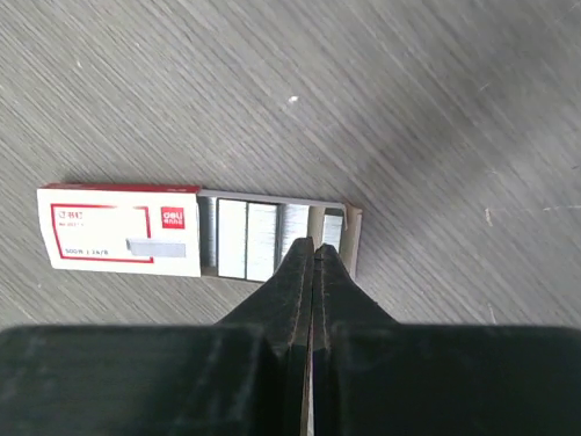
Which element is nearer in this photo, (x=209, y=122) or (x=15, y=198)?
(x=209, y=122)

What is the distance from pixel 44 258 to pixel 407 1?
201mm

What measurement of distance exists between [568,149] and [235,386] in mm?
183

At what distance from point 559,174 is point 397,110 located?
0.072 m

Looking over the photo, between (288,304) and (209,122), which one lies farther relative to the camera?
(209,122)

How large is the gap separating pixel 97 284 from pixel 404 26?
0.183 m

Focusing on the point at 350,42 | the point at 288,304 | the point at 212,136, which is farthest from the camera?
the point at 212,136

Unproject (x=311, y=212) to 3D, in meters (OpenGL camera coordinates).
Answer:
(0.009, 0.002, -0.195)

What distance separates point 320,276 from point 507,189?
4.43 inches

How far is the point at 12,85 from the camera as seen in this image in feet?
0.657

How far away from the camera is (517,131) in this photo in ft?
0.571

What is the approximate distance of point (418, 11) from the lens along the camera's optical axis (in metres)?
0.165

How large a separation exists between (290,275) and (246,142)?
0.313 feet

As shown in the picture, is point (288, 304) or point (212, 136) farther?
point (212, 136)

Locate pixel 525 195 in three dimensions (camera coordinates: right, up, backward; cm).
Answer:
(9.8, 0.9, -18.2)

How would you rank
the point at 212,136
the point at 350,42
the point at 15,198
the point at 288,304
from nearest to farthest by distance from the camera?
the point at 288,304
the point at 350,42
the point at 212,136
the point at 15,198

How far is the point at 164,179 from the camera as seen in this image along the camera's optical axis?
0.204 m

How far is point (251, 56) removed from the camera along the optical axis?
18.1cm

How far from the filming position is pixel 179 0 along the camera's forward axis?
178 millimetres

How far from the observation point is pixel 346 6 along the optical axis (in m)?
0.169

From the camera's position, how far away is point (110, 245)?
203 mm

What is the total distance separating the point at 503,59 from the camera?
166 mm

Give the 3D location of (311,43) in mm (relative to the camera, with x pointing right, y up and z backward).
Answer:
(8, 69, -175)
